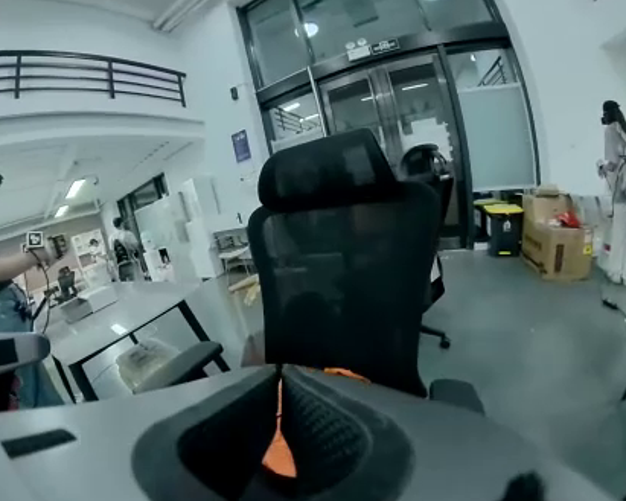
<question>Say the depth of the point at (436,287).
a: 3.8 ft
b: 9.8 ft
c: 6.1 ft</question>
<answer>a: 3.8 ft</answer>
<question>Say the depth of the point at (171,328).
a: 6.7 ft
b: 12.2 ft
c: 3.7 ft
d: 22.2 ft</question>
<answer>a: 6.7 ft</answer>
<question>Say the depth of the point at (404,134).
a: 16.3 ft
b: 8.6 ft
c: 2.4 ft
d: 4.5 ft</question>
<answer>b: 8.6 ft</answer>
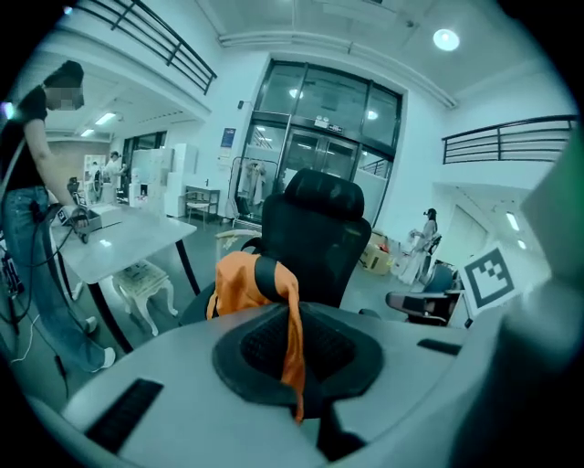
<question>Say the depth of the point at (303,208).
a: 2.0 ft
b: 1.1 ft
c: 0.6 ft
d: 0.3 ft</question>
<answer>a: 2.0 ft</answer>
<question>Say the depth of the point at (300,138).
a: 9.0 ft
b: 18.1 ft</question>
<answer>a: 9.0 ft</answer>
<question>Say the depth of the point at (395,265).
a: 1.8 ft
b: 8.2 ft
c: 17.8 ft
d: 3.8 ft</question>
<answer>b: 8.2 ft</answer>
